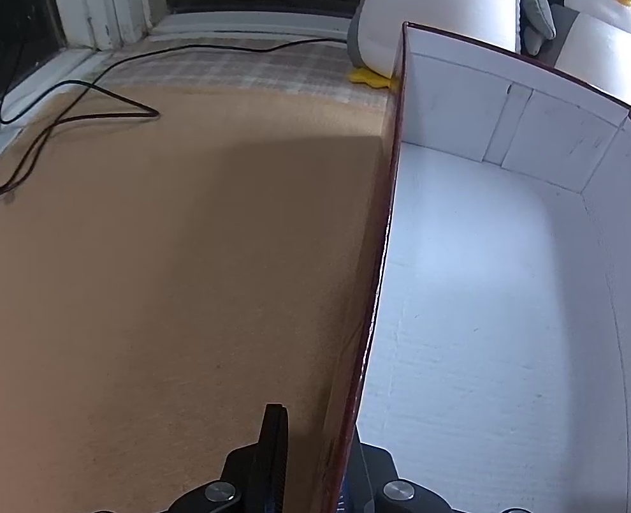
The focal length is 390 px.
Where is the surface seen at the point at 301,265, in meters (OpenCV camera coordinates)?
(-0.008, 0.005, 0.227)

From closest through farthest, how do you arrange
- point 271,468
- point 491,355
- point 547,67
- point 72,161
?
point 271,468 < point 491,355 < point 547,67 < point 72,161

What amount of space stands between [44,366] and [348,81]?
14.37 inches

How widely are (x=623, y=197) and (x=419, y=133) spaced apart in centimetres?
16.9

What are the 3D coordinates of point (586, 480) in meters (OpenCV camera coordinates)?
(0.151, 0.115, 0.150)

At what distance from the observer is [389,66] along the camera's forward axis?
1.170 feet

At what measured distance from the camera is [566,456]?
0.159 meters

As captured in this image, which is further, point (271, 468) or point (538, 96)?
point (538, 96)

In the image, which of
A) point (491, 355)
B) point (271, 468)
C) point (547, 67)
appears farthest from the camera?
point (547, 67)

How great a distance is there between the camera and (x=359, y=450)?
85mm

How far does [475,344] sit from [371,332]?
0.134 meters

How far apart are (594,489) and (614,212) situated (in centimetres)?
20.0

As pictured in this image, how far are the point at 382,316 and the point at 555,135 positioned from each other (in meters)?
0.213

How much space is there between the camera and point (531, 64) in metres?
0.224

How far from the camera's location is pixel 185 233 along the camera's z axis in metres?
0.239

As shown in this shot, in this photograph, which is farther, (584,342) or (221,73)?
(221,73)

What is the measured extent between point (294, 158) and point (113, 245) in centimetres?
14.4

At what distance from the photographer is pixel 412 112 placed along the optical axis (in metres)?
0.283

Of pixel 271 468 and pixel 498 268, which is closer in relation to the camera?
pixel 271 468

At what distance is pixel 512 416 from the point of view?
0.174m

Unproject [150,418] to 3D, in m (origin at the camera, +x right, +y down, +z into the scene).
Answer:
(-0.081, 0.077, 0.166)

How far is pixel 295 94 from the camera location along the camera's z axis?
0.354 m

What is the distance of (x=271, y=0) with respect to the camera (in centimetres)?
45.9
